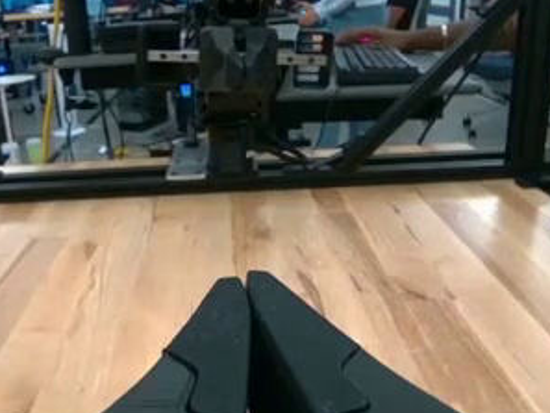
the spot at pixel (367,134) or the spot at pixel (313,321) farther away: the spot at pixel (367,134)
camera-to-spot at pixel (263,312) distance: 0.088 meters
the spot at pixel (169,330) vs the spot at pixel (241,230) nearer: the spot at pixel (169,330)
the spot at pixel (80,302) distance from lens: 0.508 meters
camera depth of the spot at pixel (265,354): 0.083 meters
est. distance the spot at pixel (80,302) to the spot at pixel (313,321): 0.463 meters
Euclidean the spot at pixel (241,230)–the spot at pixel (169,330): 0.205 meters
